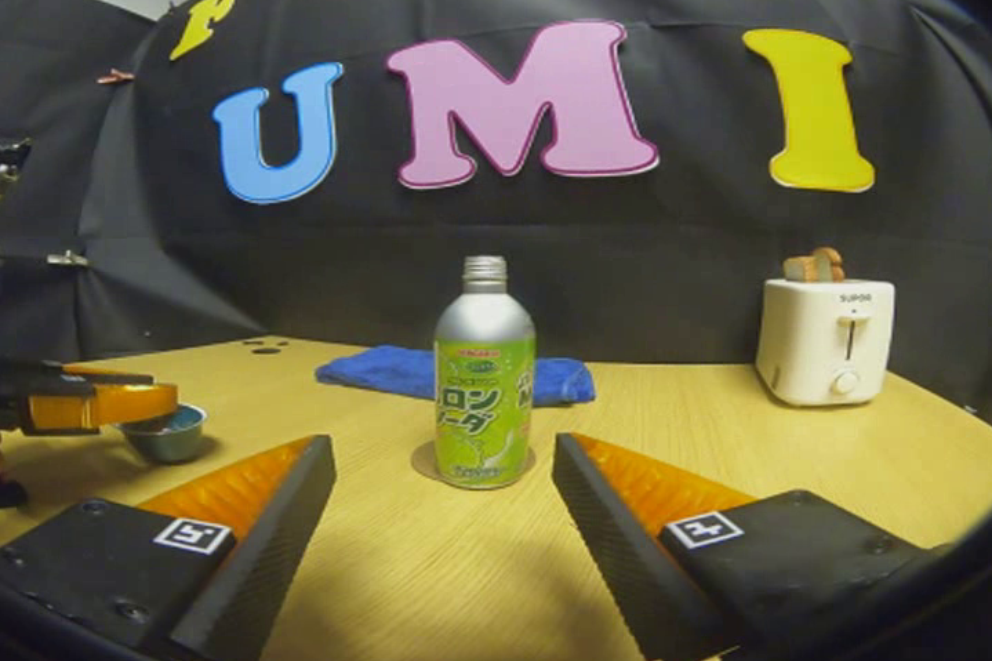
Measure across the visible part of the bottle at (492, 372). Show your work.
Physical size ~ 6.5 cm
Edges: (433, 372), (536, 372)
Size in pixels = 536 - 433 = 103 px
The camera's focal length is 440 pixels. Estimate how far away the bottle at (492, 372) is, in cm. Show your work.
Depth = focal length * physical size / size in pixels = 440 * 6.5 / 103 = 27.8 cm
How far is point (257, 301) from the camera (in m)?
0.816
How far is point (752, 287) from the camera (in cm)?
51.0
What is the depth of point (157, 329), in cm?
77.7
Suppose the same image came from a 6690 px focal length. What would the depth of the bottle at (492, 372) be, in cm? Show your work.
Depth = focal length * physical size / size in pixels = 6690 * 6.5 / 103 = 422.2 cm
